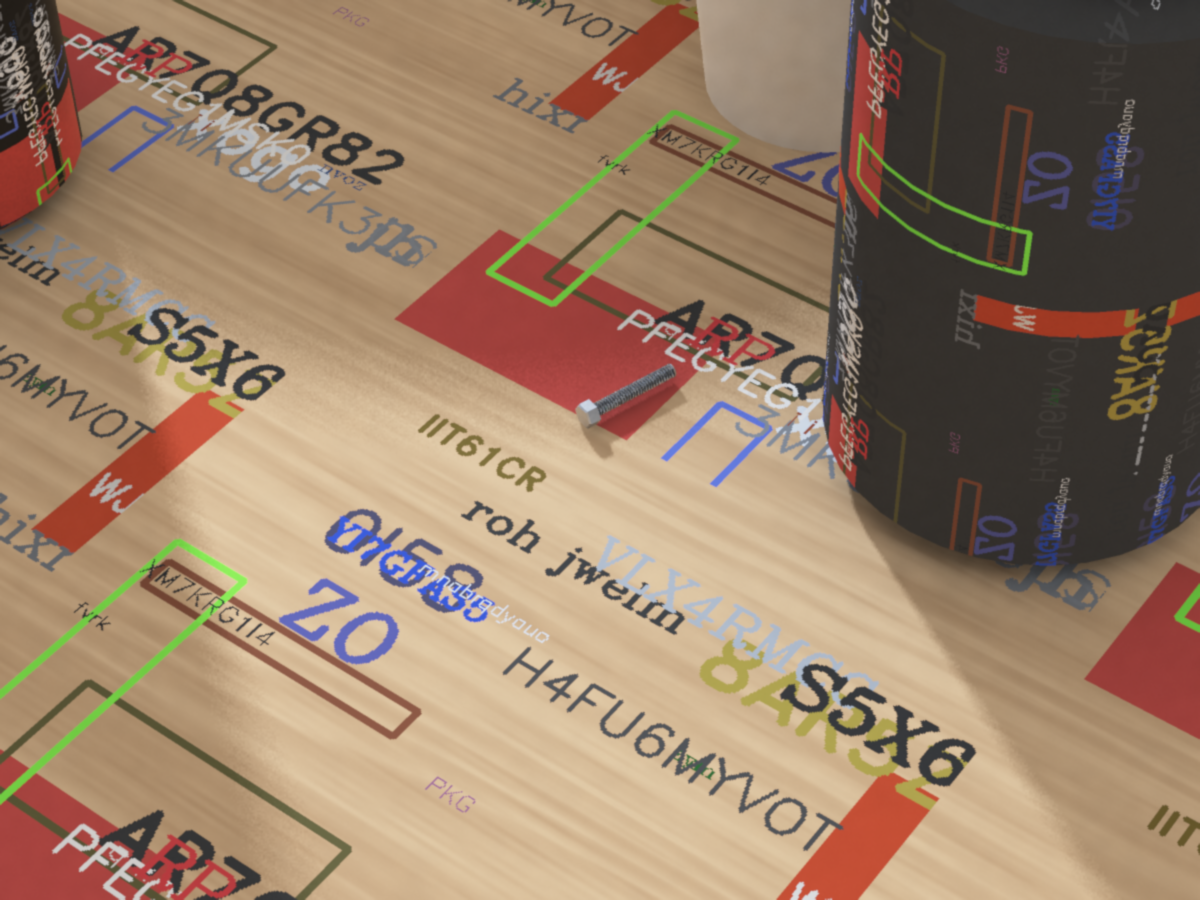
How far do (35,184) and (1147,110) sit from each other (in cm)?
25.0

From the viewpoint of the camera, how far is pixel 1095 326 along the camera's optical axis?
1.405 feet

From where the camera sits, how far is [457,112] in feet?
1.890

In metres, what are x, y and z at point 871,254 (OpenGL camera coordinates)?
(0.047, 0.034, -0.445)

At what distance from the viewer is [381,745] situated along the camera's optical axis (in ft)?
1.481

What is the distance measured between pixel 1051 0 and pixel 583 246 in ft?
0.567

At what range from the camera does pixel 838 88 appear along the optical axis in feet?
1.804

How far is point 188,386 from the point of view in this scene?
515 mm

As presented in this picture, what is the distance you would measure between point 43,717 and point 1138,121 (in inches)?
8.48

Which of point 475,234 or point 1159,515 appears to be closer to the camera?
point 1159,515

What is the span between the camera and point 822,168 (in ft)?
1.840

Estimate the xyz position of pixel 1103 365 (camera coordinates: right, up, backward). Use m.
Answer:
(0.085, 0.014, -0.435)

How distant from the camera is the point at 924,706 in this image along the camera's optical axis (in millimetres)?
456

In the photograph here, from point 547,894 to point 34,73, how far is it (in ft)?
0.691

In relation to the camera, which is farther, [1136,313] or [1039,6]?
[1136,313]

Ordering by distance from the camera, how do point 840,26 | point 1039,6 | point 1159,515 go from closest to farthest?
point 1039,6 < point 1159,515 < point 840,26

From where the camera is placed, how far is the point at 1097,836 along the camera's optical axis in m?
0.436

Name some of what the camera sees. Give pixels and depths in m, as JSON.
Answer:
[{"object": "bolt", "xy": [621, 396], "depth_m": 0.507}]
